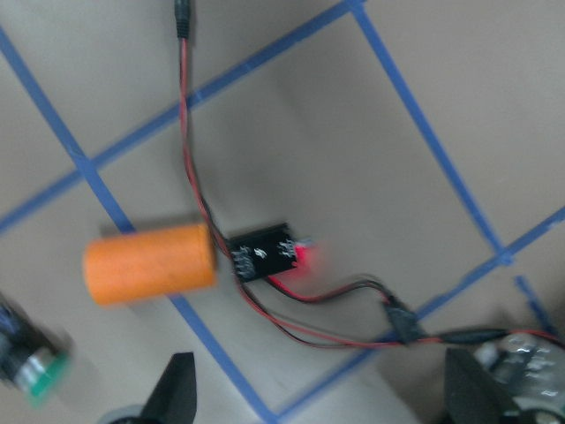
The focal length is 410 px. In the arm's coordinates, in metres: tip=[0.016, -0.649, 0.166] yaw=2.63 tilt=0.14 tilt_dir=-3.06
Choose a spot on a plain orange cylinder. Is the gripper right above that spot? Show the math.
Plain orange cylinder: at (132, 267)
Where the gripper would land: (278, 278)
Error right in the image ≈ -0.100 m
Error up in the image ≈ 0.021 m
Image right, in the arm's axes = (cos(yaw), sin(yaw)) = (cos(2.63), sin(2.63)) = (-0.872, 0.490)
Image up, in the arm's axes = (-sin(yaw), cos(yaw)) = (-0.490, -0.872)
Move = error right × image right + error up × image up = -0.100 × (-0.872, 0.490) + 0.021 × (-0.490, -0.872) = (0.077, -0.067) m
Goal = tip + move = (0.016, -0.649) + (0.077, -0.067) = (0.093, -0.716) m
Distance to move = √(0.077² + (-0.067)²) = 0.102 m
Lined up (within 0.02 m)? 0.102 ≥ 0.02, so no
